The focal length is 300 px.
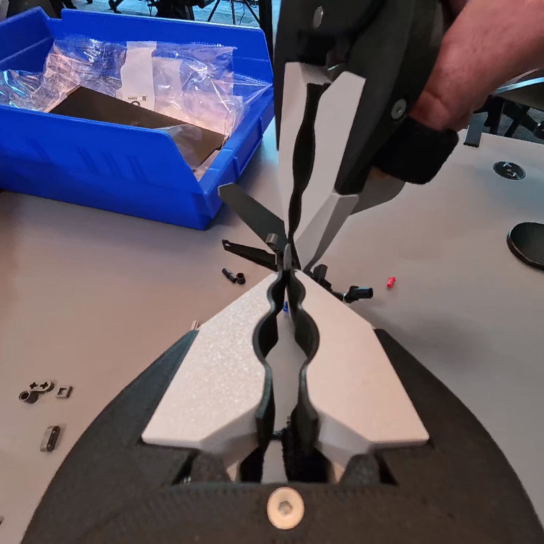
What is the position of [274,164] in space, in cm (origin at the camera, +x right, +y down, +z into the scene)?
(0.6, -12.4, 37.2)

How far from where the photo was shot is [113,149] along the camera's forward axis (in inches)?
9.66

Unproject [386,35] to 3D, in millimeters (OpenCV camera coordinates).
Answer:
(36, -72, 98)

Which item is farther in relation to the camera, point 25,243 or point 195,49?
point 195,49

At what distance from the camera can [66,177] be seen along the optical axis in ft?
0.973

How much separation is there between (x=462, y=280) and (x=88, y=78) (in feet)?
1.549

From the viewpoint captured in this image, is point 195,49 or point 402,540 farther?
point 195,49

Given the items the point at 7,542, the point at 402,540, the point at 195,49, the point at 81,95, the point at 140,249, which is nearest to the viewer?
the point at 402,540

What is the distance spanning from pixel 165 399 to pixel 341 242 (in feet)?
0.802

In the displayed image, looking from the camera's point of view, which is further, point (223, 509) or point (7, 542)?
point (7, 542)

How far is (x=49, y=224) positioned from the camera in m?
0.319

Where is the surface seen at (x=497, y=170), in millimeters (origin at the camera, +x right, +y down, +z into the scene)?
(268, -116, 349)

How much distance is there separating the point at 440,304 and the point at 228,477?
24.0cm

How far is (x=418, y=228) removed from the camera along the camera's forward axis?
0.972ft

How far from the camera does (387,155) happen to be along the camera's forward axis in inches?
5.02

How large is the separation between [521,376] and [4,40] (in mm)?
596

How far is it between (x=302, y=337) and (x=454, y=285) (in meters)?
0.211

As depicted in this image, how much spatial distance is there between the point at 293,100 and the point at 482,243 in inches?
9.47

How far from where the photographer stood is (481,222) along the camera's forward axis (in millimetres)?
298

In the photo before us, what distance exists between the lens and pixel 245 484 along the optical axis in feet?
0.159

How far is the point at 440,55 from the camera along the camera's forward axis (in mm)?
113

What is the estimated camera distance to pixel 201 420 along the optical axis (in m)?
0.065

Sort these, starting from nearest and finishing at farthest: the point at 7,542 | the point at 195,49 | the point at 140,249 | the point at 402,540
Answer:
the point at 402,540 → the point at 7,542 → the point at 140,249 → the point at 195,49
